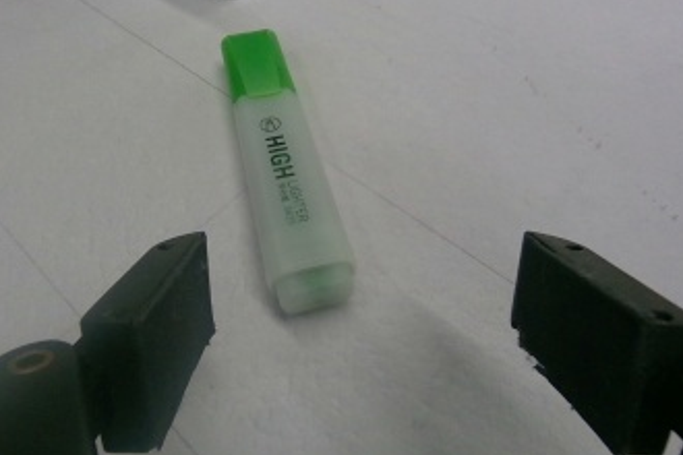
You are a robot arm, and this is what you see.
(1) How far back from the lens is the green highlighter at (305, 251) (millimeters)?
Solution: I'd estimate 126 mm.
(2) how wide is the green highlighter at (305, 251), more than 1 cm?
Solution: Yes
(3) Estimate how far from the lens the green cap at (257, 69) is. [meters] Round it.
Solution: Somewhere near 0.17 m.
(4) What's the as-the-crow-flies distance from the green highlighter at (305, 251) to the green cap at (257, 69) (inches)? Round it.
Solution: ~3 in
